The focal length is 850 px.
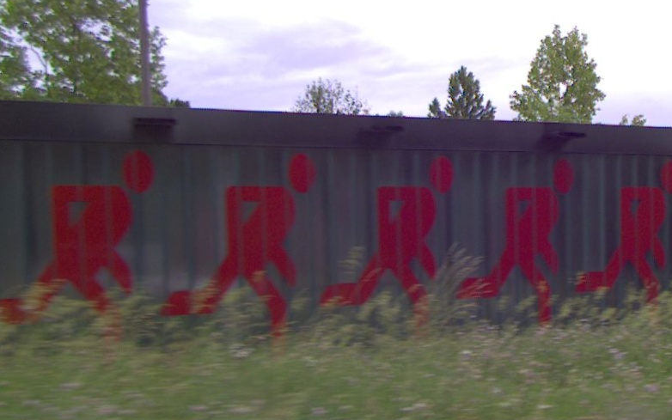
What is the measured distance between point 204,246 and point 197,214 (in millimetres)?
346

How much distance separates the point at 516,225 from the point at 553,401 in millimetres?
5390

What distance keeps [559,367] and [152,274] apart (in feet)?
15.2

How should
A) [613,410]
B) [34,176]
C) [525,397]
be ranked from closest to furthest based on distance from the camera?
[613,410] → [525,397] → [34,176]

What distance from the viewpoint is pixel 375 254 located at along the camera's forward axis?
10.1 metres

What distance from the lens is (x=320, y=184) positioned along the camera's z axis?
10.1 meters

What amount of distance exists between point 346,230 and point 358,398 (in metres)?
4.82

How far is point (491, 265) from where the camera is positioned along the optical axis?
10528mm

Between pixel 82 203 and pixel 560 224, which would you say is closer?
pixel 82 203

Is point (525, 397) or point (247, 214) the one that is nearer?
point (525, 397)

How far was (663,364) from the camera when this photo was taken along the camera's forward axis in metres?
6.86

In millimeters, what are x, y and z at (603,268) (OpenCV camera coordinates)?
(3584, 734, 10956)

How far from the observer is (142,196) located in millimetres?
9532

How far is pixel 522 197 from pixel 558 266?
3.28 ft

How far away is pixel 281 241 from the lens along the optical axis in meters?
9.83

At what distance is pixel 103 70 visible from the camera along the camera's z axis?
92.1 ft

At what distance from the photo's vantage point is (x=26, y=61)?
102 feet

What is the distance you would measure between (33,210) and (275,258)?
2435 mm

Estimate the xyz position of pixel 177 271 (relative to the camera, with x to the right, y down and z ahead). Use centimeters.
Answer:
(-167, 66, 962)

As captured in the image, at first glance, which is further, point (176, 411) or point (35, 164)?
point (35, 164)

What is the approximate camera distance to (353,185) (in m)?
10.1

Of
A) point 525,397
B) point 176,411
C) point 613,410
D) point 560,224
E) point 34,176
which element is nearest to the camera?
point 176,411

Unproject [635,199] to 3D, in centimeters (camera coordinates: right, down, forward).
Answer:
(409, -16, 1115)
